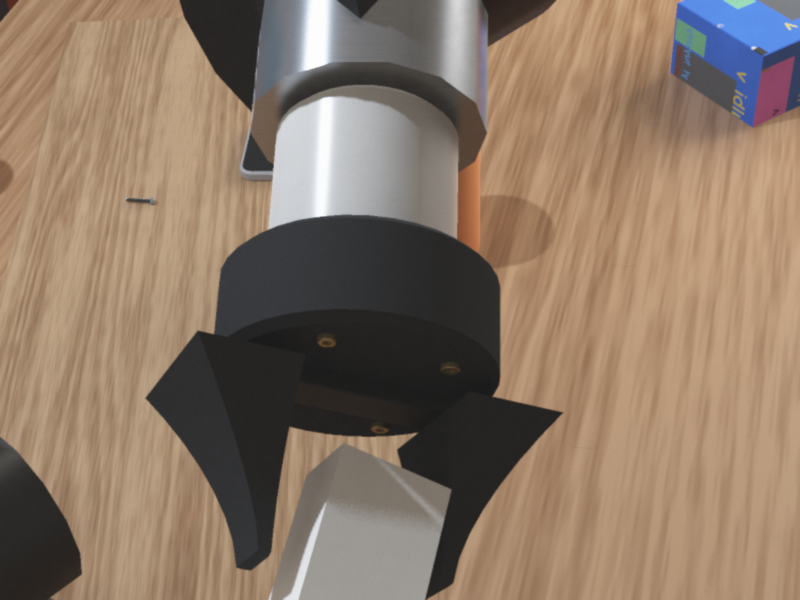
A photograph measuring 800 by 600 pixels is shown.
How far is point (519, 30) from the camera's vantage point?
1.252 m

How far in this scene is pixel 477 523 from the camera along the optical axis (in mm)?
854

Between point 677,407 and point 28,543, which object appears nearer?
point 28,543

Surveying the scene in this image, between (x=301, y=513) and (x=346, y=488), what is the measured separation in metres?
0.019

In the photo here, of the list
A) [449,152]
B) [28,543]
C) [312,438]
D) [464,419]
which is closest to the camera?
[464,419]

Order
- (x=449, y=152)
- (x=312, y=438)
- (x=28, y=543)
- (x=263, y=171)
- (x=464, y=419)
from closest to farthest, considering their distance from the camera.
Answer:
1. (x=464, y=419)
2. (x=449, y=152)
3. (x=28, y=543)
4. (x=312, y=438)
5. (x=263, y=171)

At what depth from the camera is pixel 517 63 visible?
1214 mm

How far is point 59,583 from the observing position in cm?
68.6

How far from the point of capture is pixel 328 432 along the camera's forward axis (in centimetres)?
42.2

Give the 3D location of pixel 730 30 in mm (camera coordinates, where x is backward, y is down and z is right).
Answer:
(-1120, -203, 249)

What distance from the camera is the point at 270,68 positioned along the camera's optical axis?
41.6cm

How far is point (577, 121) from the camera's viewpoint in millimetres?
1150

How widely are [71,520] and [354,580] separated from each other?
54.6cm

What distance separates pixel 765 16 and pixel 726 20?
0.031 meters

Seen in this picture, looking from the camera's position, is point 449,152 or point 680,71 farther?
point 680,71

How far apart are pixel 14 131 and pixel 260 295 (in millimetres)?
849

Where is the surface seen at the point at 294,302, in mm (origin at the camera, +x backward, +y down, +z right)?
(-363, 1, -26)

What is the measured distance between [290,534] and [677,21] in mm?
866

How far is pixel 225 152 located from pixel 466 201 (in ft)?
0.766

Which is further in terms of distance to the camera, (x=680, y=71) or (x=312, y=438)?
(x=680, y=71)

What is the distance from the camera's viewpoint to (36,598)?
2.226 ft

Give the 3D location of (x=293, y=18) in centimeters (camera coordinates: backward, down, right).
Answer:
(-41.5, -7.9, -3.0)

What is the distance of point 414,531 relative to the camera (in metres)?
0.367
